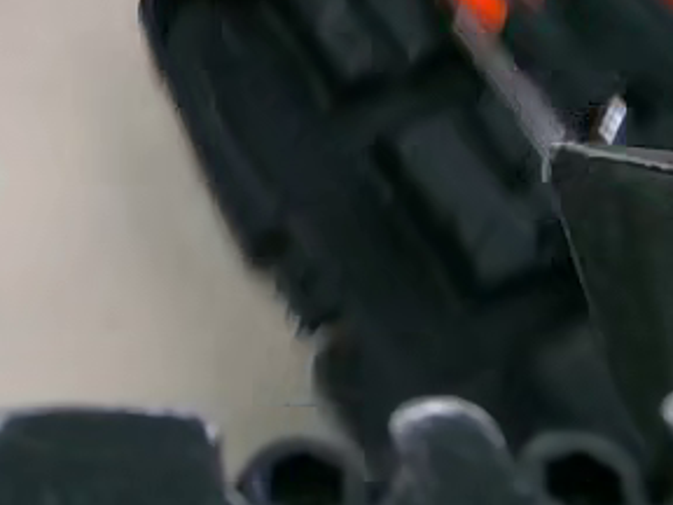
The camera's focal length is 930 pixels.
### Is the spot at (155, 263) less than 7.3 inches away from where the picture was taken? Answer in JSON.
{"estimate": false}

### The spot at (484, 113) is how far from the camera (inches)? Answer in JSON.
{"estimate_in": 11.1}

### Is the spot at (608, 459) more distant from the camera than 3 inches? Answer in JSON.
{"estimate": false}

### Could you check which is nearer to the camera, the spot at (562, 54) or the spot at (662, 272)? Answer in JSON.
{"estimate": "spot at (662, 272)"}

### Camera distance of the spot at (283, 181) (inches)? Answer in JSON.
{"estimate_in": 10.6}

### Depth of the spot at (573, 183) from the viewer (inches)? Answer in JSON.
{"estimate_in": 4.0}

